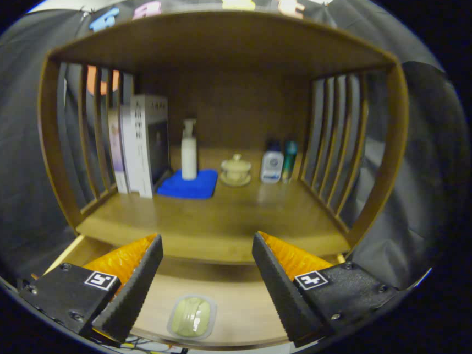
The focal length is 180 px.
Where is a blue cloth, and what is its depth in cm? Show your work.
Pixel: (195, 189)
Edge pixels: (162, 184), (215, 184)
Size in the image = 215 - 162 = 53 px
Physical size: about 14.2 cm
Depth = focal length * physical size / size in the image = 180 * 14.2 / 53 = 48.2 cm
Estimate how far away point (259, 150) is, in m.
0.54
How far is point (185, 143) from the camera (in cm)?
50.3
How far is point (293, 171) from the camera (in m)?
0.55
